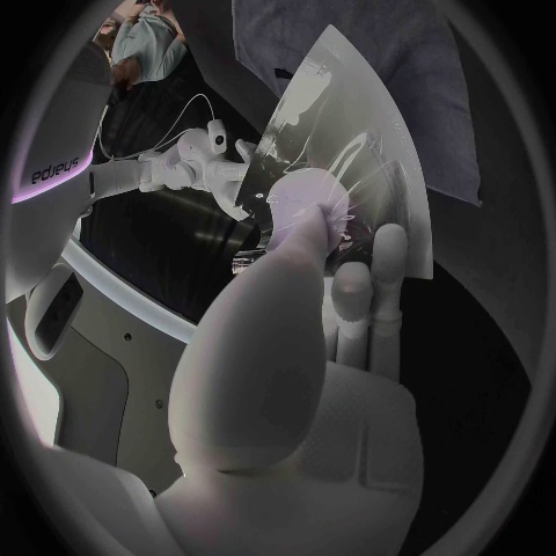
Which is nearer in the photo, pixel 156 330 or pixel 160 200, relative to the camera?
pixel 160 200

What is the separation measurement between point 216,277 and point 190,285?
279 mm

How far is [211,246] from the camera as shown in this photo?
4.162ft

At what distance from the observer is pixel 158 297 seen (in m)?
1.381

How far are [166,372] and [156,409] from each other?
30.1 cm

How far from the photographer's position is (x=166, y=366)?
1.157 meters

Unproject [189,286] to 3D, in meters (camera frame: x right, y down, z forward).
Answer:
(-0.893, 0.074, 1.392)

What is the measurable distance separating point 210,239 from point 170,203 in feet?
1.372

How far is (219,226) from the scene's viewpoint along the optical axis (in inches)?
47.76

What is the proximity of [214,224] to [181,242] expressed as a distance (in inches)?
13.51

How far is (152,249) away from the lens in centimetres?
115.6

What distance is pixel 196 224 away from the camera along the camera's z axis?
1156mm

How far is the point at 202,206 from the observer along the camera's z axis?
1.107 m

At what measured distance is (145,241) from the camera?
3.635 ft

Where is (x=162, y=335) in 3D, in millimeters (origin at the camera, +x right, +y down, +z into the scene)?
(-1183, 470, 1278)

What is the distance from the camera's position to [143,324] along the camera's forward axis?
3.828 feet

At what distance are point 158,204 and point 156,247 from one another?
12.80 inches

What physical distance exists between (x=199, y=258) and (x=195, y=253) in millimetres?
60

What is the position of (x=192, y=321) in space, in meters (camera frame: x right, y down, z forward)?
(-0.991, 0.402, 1.594)
